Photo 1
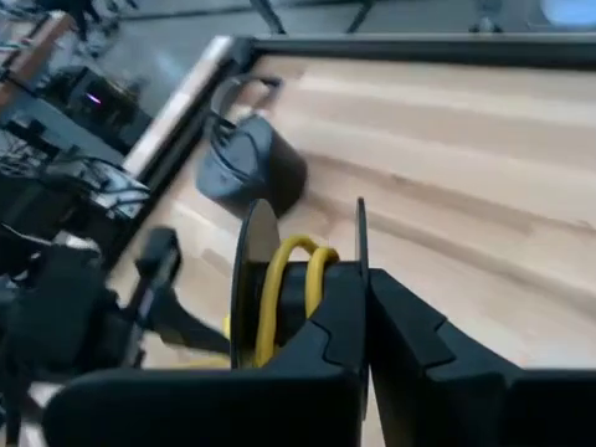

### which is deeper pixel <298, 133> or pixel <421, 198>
pixel <298, 133>

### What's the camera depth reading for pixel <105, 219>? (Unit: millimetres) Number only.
598

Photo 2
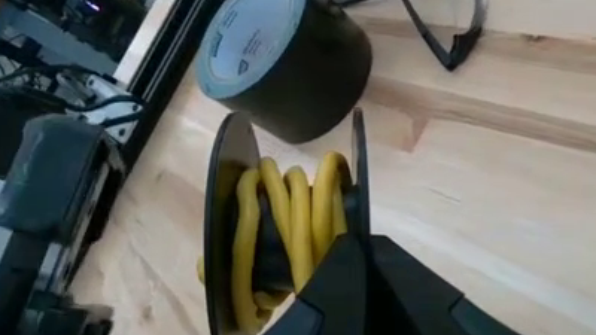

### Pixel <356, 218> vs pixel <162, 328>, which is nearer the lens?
pixel <356, 218>

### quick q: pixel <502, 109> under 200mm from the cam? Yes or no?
no

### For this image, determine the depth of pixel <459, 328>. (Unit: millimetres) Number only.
62

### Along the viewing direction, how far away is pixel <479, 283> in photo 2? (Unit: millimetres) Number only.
233

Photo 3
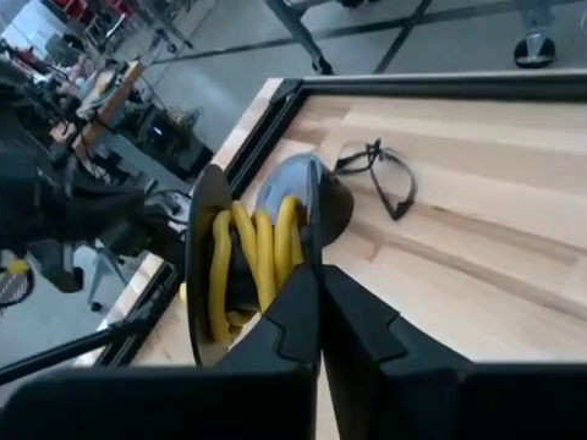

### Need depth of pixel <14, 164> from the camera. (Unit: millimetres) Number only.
367

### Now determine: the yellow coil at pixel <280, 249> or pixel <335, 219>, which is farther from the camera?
pixel <335, 219>

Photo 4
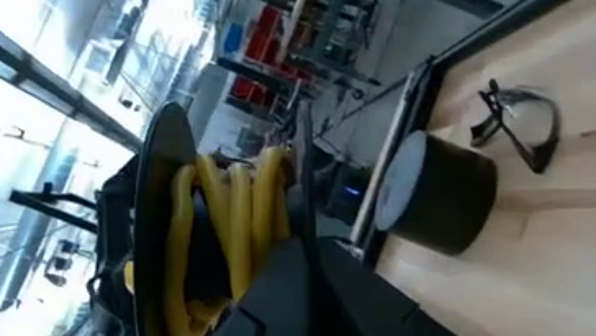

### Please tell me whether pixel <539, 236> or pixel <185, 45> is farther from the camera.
pixel <185, 45>

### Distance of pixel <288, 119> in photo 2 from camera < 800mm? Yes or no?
yes

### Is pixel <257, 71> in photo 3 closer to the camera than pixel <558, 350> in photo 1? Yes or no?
no

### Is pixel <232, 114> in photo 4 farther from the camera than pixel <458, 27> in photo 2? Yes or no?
yes

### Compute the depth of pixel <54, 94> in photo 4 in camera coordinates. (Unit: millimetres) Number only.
3904

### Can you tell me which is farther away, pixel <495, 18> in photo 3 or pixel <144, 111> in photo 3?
pixel <144, 111> in photo 3

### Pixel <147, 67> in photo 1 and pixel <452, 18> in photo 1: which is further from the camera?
pixel <147, 67> in photo 1

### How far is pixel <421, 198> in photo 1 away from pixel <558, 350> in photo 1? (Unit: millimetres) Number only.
166

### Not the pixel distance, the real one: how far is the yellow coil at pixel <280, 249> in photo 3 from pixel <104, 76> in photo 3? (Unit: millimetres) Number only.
2402

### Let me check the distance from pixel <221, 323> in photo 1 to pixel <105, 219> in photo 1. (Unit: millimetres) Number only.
276

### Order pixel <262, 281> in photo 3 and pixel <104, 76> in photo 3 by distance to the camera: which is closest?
pixel <262, 281> in photo 3

